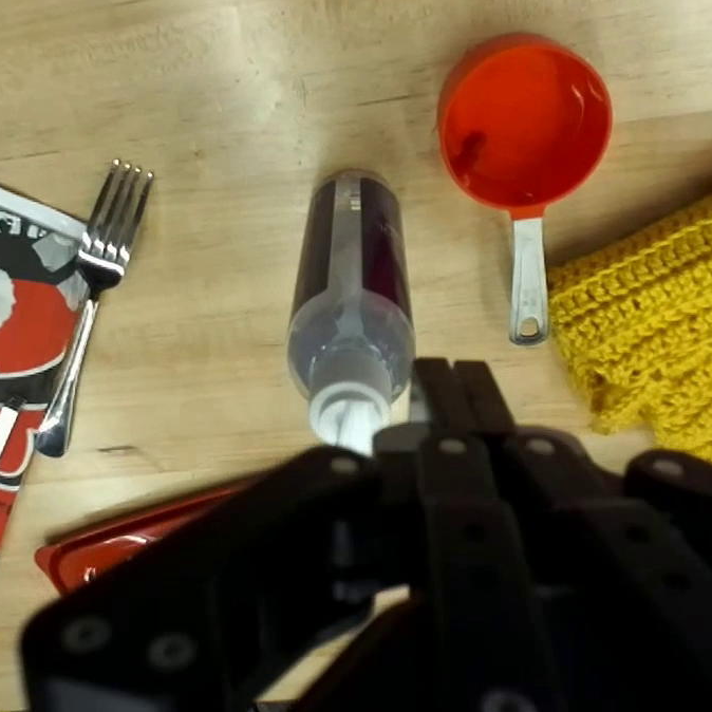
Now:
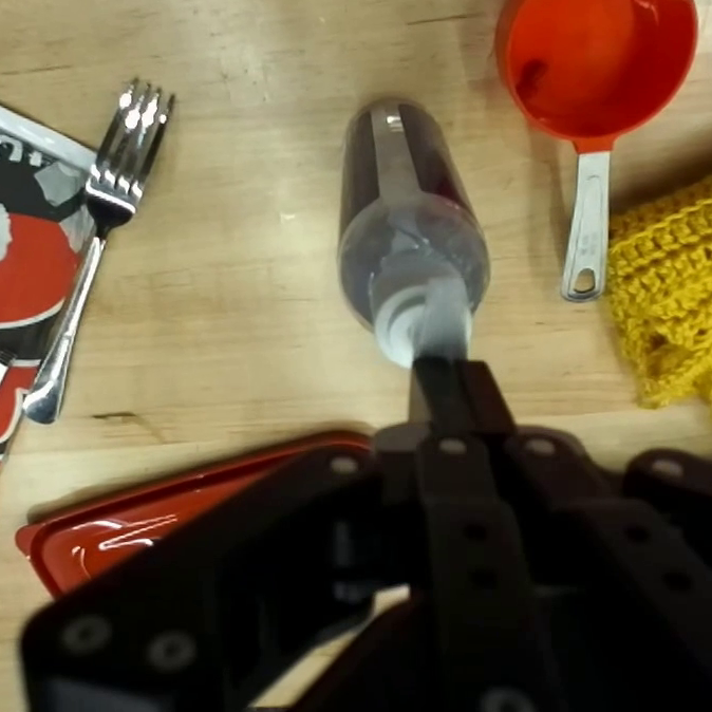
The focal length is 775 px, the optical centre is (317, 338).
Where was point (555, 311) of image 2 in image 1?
[509, 349]
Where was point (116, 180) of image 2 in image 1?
[105, 247]
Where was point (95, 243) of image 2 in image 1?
[89, 304]
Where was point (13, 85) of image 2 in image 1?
[9, 168]
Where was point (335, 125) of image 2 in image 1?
[298, 194]
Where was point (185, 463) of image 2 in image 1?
[183, 488]
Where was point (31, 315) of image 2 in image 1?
[36, 365]
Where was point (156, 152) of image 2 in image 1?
[140, 222]
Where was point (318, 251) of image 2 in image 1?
[289, 303]
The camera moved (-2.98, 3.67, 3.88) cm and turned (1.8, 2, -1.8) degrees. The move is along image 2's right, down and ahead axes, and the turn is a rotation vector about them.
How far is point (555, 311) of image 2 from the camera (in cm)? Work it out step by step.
Same point in image 1: (509, 349)
Lens distortion: small
Corrected for the turn = (509, 349) rotated by (-1.8, -2, 1.8) degrees = (480, 379)
Parallax in x = 480 - 555 = -75 px
Pixels from centre = 480 - 317 = 163 px
Depth = (focal length * move right - pixels from centre * move ahead) / parallax = (775 * (-2.98) - 163 * 3.88) / (-75) = (-2309.5 - 632.44) / (-75) = -2941.94 / (-75) = 39.2 cm
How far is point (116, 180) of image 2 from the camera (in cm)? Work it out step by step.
Same point in image 1: (105, 247)
Lens distortion: small
Corrected for the turn = (105, 247) rotated by (-1.8, -2, 1.8) degrees = (79, 264)
Parallax in y = 264 - 180 = 84 px
Pixels from centre = 264 - 338 = -74 px
Depth = (focal length * move down - pixels from centre * move ahead) / parallax = (775 * 3.67 - (-74) * 3.88) / 84 = (2844.25 - (-287.12)) / 84 = 3131.37 / 84 = 37.3 cm
